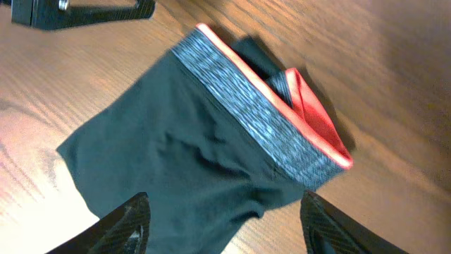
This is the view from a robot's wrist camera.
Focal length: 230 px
**Question:** In 3D, how far are the fingertips from the black garment seen at (192, 142)?
(a) 15.7 cm (b) 25.2 cm
**Answer:** a

**Question:** Should the TCP slide left or right to align with the grey waistband seen at (309, 166)?
(a) right (b) left
**Answer:** a

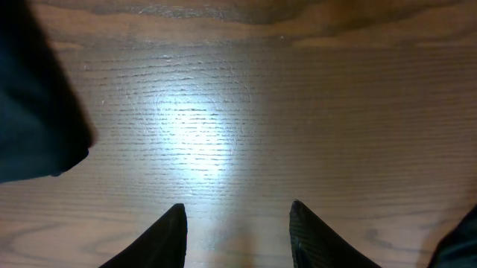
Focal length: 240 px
**Question:** In 3D, how far are the fingertips from the dark fabric seen at (45, 135)?
(a) 15.9 cm (b) 30.3 cm
**Answer:** a

